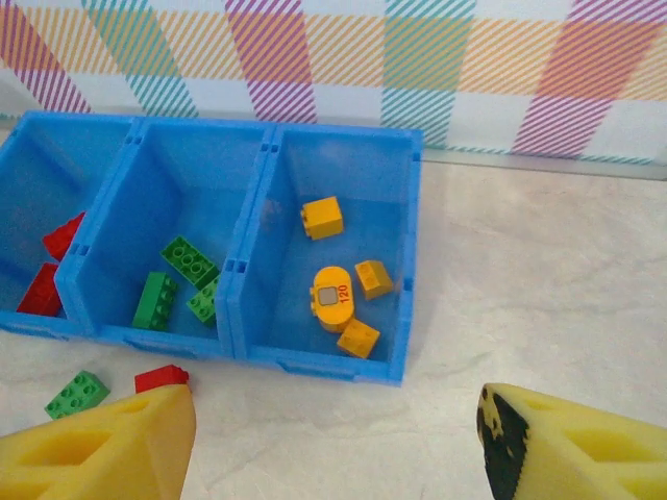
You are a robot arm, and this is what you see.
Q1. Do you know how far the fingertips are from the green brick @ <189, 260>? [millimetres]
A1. 412 mm

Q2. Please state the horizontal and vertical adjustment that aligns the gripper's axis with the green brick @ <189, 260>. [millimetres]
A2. left: 164 mm / down: 145 mm

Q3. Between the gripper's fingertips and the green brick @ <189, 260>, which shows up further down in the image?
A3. the gripper's fingertips

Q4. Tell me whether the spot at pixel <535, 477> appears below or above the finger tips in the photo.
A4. below

